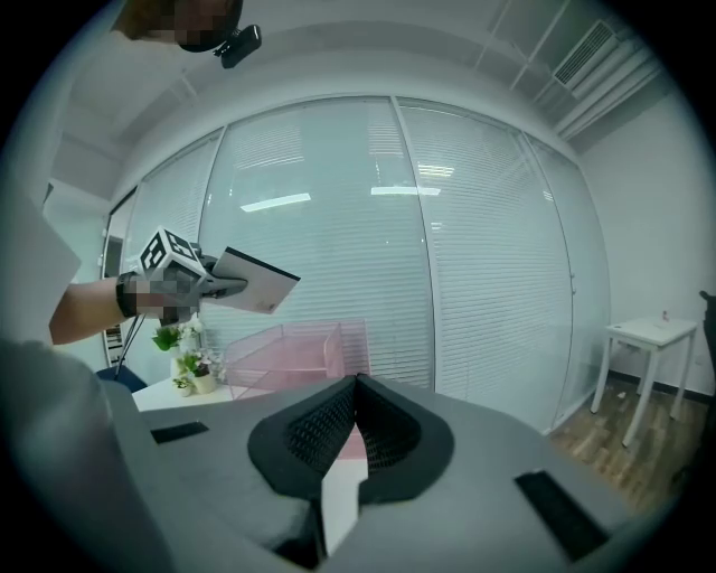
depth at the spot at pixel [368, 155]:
70.0 cm
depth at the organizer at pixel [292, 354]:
38.4 cm
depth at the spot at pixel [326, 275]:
65.3 cm
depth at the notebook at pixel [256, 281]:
33.2 cm
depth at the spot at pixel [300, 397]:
7.7 cm
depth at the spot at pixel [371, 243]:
66.4 cm
